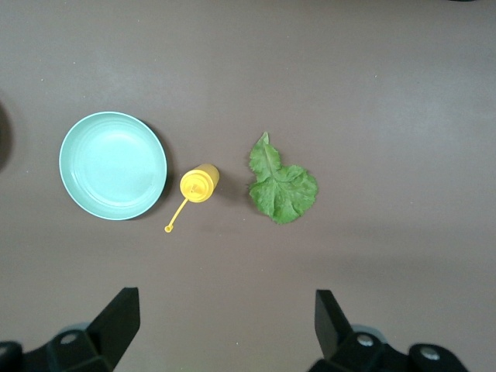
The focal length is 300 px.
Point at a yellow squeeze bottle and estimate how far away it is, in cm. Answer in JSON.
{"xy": [198, 182], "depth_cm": 41.8}
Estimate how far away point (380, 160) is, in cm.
55.6
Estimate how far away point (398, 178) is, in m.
0.561
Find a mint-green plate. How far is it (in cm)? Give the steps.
Pixel: (112, 163)
Edge pixels: (59, 165), (166, 165)
Size in the image = 166 - 59 = 107 px
Actual size ~ 19.7 cm
Distance from the camera = focal length * actual size / size in the image = 300 * 19.7 / 107 = 55.2 cm
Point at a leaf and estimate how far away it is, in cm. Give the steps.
Pixel: (283, 193)
Edge pixels: (250, 159), (305, 210)
Size in the image = sqrt((305 - 250)**2 + (210 - 159)**2) = 75 px
Actual size ~ 14.2 cm
Distance from the camera = focal length * actual size / size in the image = 300 * 14.2 / 75 = 56.8 cm
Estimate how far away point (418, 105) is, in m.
0.538
